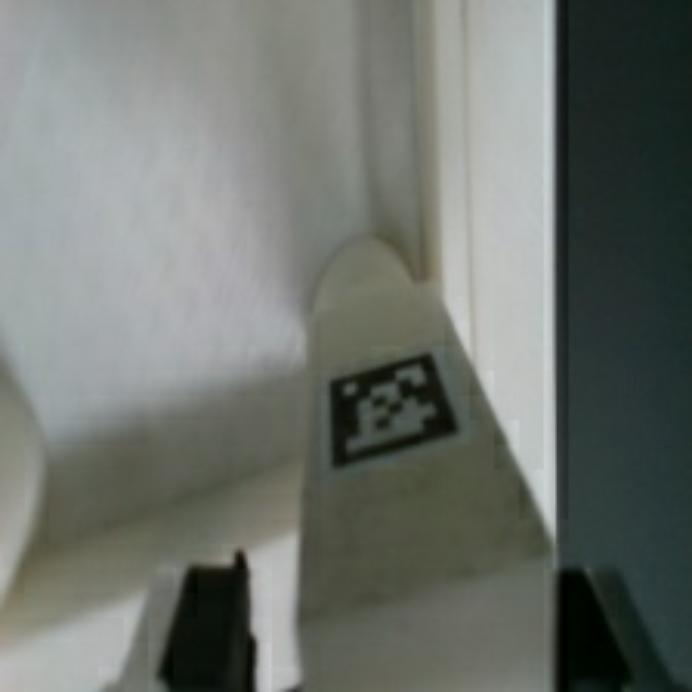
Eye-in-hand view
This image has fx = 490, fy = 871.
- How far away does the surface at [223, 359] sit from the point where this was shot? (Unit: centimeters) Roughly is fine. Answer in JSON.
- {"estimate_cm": 14}
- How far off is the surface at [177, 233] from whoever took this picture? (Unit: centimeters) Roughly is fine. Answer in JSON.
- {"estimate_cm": 14}
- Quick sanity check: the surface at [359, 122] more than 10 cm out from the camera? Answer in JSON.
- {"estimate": true}
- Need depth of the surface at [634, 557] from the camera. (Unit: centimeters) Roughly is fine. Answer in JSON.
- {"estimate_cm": 18}
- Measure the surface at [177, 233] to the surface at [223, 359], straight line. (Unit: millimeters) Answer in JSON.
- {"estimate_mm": 24}
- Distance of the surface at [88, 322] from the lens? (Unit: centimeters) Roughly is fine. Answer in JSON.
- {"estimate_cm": 14}
